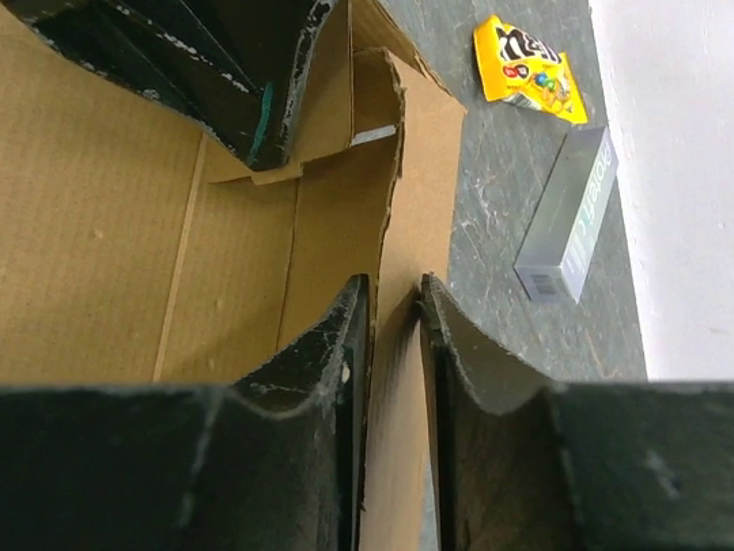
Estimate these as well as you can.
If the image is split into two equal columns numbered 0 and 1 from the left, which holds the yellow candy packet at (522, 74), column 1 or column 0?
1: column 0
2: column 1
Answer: 2
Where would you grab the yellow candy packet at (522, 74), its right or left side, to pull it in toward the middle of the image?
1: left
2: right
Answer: 1
